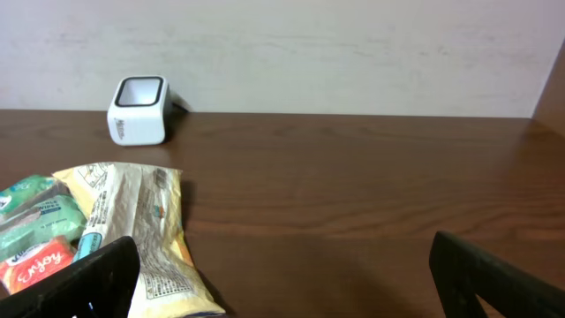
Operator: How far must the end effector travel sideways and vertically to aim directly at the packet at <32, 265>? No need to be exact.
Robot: The move is 21 centimeters left and 11 centimeters down.
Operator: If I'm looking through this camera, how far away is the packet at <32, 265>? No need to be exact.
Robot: About 24 centimeters from the camera.
